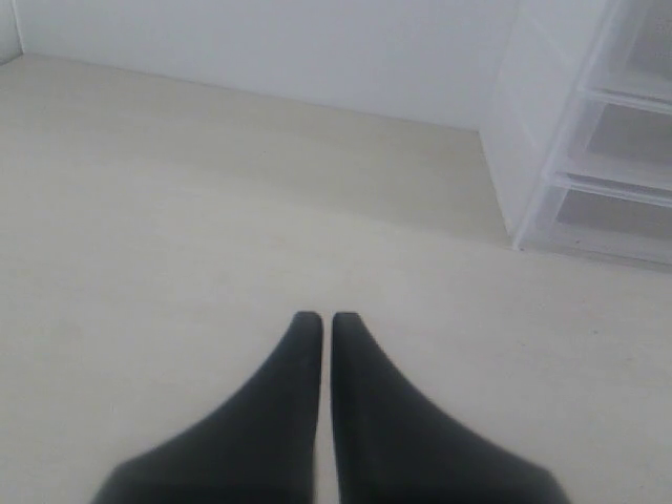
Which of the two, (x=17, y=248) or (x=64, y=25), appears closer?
(x=17, y=248)

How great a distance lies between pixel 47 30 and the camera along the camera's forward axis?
0.659 meters

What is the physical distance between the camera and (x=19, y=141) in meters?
0.497

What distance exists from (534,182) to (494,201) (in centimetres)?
9.2

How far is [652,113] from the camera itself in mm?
393

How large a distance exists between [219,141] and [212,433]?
0.516 m

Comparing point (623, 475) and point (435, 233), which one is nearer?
point (623, 475)

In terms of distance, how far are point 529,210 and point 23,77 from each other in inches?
22.88

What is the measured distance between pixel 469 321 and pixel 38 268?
310 mm

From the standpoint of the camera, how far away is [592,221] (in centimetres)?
45.4

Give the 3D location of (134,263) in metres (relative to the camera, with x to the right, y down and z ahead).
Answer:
(-0.147, 0.025, 0.382)

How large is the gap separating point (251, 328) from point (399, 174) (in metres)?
0.270

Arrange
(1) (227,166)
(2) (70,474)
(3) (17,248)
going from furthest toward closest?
(1) (227,166)
(3) (17,248)
(2) (70,474)

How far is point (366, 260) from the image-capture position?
1.385 feet

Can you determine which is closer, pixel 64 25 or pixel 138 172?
pixel 138 172

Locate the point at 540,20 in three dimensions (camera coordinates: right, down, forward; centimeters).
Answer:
(19.6, -19.8, 49.5)

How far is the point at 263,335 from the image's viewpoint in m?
0.343

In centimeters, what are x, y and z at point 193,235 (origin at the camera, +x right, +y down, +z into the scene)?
(-11.3, 0.6, 41.8)

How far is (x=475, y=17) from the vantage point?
586mm

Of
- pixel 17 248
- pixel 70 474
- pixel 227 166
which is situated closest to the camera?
pixel 70 474

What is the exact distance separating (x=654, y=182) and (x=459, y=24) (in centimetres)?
28.4

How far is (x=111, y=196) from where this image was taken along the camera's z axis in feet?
1.460

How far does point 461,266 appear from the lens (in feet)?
1.426
